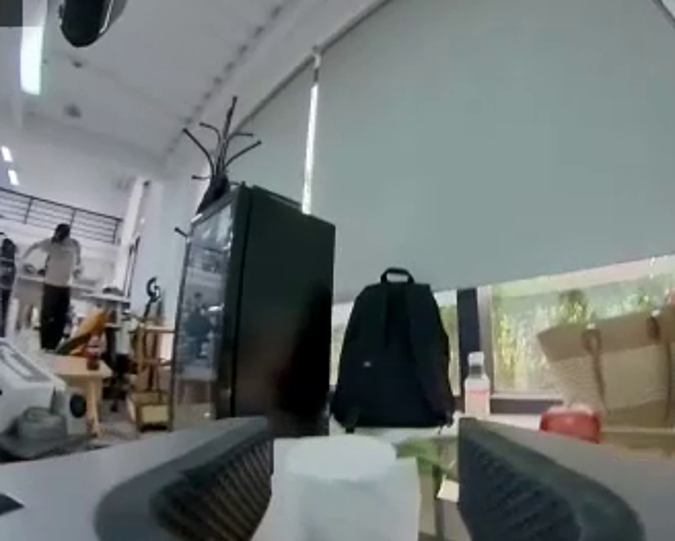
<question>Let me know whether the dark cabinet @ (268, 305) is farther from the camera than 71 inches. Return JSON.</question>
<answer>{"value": false}</answer>
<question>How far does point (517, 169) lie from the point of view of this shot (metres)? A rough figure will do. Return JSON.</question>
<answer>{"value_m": 0.90}</answer>
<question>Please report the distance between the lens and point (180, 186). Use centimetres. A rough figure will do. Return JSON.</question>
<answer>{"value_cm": 341}</answer>
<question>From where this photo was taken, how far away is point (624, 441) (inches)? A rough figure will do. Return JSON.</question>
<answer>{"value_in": 13}</answer>
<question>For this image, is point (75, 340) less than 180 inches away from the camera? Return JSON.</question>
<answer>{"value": true}</answer>
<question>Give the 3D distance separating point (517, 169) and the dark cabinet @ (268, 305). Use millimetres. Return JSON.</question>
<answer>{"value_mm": 896}</answer>
